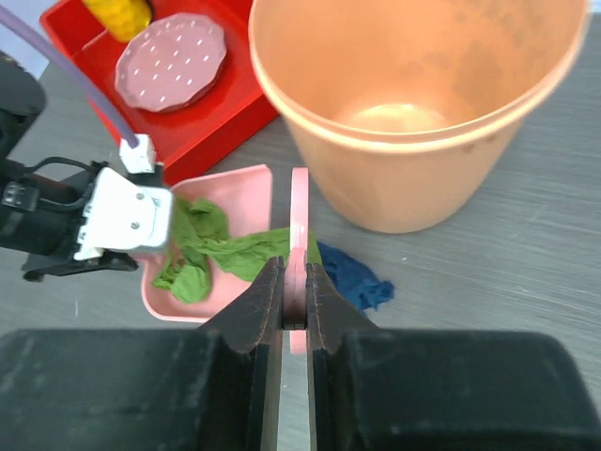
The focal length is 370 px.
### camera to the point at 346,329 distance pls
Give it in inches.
About 3.2 inches from the camera.

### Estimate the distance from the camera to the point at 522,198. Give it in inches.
17.1 inches from the camera.

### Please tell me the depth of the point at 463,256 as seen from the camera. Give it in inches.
The camera is 16.8 inches from the point at 463,256.

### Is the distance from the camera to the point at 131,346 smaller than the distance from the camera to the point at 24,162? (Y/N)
Y

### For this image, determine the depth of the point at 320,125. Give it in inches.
Approximately 9.7 inches.

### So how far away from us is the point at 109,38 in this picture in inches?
26.6 inches from the camera.

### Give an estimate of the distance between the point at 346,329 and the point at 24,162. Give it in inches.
My estimate is 29.0 inches.

